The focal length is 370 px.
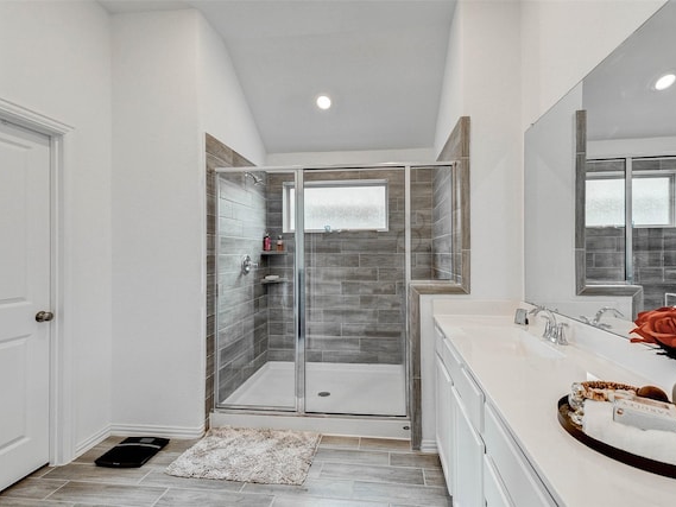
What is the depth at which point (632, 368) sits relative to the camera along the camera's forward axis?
136cm

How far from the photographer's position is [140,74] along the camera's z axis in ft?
9.24

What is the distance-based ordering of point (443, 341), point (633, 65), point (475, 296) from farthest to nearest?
point (475, 296)
point (443, 341)
point (633, 65)

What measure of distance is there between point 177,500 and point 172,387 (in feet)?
2.89

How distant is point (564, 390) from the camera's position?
1195mm

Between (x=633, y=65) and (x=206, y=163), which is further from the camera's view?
(x=206, y=163)

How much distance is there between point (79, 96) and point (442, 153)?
2.82 meters

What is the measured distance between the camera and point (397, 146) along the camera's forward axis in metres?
4.09

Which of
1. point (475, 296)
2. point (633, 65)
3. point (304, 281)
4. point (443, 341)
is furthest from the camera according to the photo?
point (304, 281)

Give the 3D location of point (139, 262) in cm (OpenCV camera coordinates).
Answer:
(-148, 7, 281)

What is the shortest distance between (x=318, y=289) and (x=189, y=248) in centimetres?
111

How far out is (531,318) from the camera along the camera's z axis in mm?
2224

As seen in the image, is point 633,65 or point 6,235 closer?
point 633,65

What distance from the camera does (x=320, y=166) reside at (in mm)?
2918

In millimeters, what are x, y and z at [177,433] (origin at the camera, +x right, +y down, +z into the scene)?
(-1165, 1315, 2736)

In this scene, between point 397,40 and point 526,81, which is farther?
point 397,40

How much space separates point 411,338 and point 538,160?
1.40 m

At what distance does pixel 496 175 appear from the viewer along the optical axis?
2.46 m

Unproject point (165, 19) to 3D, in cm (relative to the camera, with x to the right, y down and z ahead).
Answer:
(-127, -174, 279)

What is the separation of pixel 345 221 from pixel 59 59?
2285 mm

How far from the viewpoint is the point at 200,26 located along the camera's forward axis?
2793 mm

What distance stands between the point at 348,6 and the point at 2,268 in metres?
2.86

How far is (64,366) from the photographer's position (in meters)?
2.44
